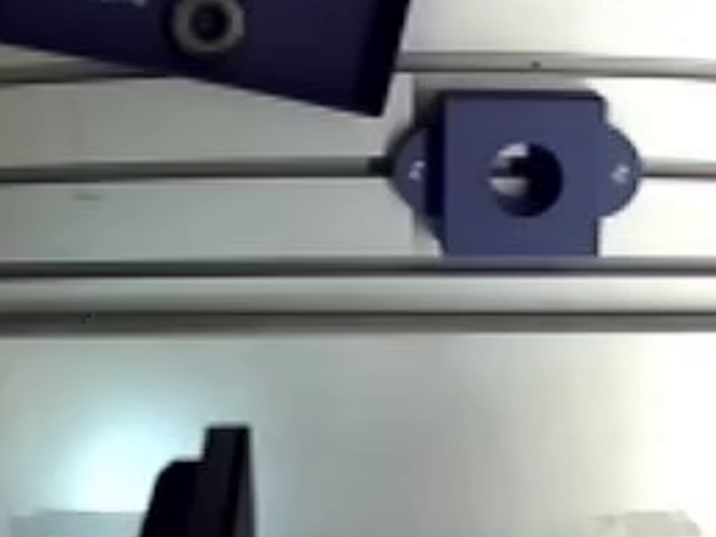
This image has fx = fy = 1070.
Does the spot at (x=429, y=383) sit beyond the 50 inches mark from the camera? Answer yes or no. no
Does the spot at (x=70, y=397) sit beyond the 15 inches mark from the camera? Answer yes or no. yes
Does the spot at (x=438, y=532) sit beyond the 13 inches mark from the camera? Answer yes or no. yes
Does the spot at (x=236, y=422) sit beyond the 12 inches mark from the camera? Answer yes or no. yes
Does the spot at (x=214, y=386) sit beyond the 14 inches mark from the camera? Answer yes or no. yes
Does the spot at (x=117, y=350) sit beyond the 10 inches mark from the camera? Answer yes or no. yes
